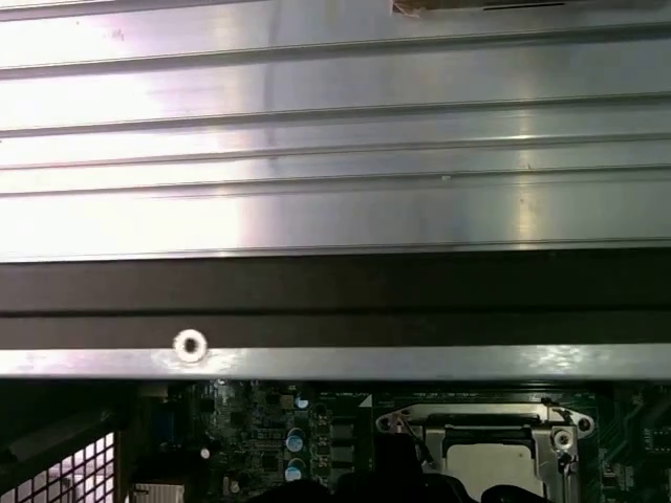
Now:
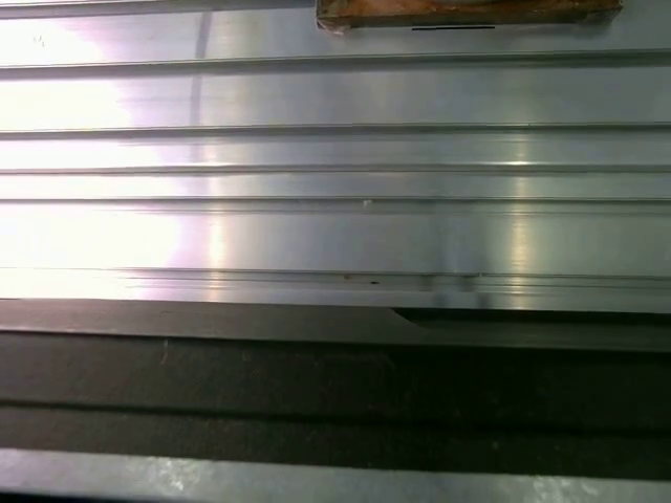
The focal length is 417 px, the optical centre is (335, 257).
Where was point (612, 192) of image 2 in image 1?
out of view
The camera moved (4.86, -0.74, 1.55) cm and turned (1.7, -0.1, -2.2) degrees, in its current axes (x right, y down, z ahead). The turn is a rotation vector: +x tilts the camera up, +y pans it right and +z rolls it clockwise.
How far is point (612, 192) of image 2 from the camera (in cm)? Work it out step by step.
Match in image 1: out of view, so can't triangulate
Depth by eye ≈ 21.4 cm
